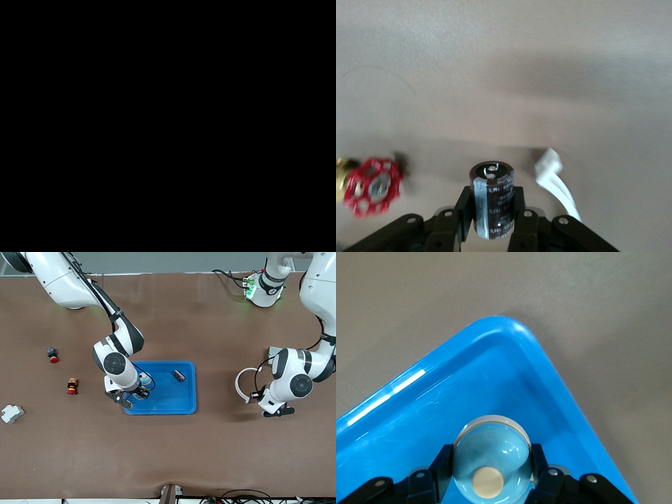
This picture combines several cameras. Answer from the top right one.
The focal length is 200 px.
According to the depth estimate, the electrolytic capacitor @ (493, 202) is 13 cm from the camera.
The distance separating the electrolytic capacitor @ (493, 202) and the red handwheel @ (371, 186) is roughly 11 cm.
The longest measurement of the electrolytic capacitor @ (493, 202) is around 5 cm.
